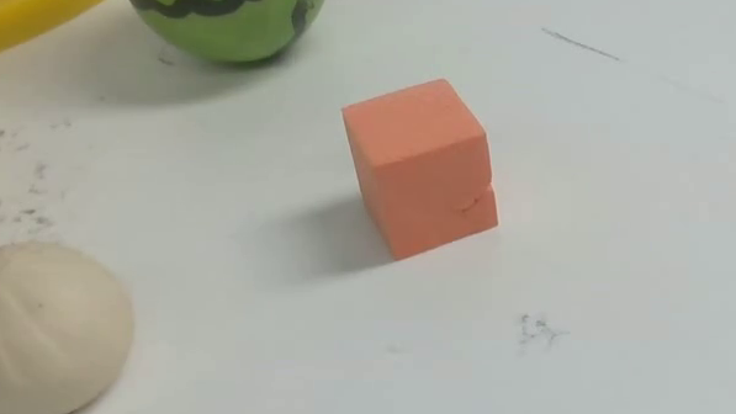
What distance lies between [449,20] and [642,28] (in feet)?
0.254

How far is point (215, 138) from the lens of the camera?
413mm

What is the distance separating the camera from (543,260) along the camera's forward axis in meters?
0.331

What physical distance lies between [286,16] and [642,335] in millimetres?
189

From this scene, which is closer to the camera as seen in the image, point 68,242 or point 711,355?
point 711,355

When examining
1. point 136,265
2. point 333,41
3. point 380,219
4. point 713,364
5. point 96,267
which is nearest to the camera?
point 713,364

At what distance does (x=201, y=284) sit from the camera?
13.84 inches

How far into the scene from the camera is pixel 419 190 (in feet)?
1.081

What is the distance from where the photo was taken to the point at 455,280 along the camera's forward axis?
33.1 centimetres

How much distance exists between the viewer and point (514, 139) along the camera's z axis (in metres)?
0.382

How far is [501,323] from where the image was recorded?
0.314 metres

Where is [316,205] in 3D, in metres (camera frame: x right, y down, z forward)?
(-0.017, 0.000, 0.372)

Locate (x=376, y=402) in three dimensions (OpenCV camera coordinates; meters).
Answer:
(0.002, 0.052, 0.300)

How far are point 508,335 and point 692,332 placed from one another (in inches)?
2.01

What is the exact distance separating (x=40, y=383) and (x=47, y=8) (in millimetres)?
237

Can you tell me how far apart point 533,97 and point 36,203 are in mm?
174

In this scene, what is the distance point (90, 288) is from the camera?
31.1 cm

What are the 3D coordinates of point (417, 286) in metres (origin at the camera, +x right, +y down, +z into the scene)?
(0.014, 0.024, 0.332)

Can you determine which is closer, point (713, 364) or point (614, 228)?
point (713, 364)

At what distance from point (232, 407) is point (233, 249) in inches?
2.68

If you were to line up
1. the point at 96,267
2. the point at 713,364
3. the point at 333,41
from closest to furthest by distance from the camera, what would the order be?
the point at 713,364
the point at 96,267
the point at 333,41

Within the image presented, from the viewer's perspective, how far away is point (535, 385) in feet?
0.963

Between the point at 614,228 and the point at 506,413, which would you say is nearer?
the point at 506,413
